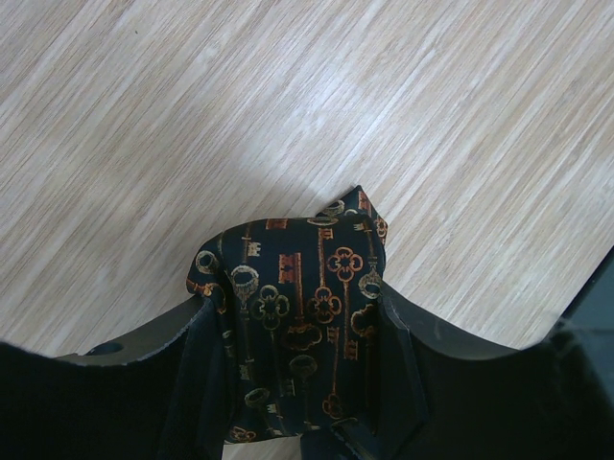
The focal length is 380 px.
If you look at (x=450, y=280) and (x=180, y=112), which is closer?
(x=180, y=112)

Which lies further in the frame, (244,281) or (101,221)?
(101,221)

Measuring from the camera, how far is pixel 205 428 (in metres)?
0.091

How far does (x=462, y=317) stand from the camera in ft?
0.673

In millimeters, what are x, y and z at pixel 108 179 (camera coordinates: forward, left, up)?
(148, 79, 21)

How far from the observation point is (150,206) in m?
0.154

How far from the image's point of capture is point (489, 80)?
7.28 inches

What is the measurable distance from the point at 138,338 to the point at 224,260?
0.039 m

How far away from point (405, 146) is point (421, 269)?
0.063 metres

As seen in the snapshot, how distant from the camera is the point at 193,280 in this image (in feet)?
0.380

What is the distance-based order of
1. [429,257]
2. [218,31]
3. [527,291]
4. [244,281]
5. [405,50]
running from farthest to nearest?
[527,291] > [429,257] > [405,50] > [218,31] > [244,281]

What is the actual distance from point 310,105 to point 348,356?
10.6 cm

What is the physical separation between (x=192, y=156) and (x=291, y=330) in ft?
0.280

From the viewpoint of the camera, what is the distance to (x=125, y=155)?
0.486 feet

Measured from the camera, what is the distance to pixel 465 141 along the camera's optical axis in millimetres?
187

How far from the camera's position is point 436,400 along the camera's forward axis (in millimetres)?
61

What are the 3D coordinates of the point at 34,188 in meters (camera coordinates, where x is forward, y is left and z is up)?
(0.142, 0.104, 0.017)
